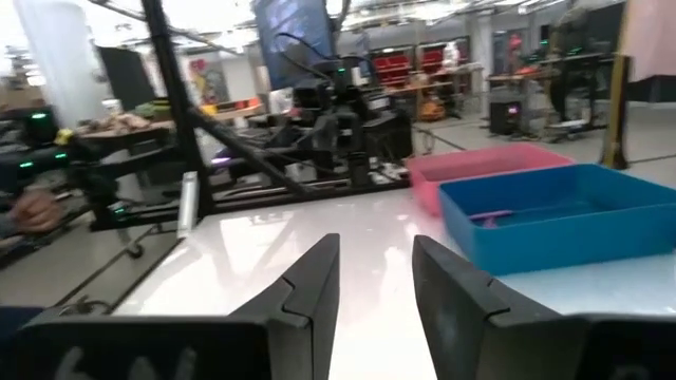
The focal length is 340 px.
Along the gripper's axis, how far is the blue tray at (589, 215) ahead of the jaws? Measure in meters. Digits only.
0.290
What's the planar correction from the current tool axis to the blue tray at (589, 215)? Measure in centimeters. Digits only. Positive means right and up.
(+30.0, -12.2)
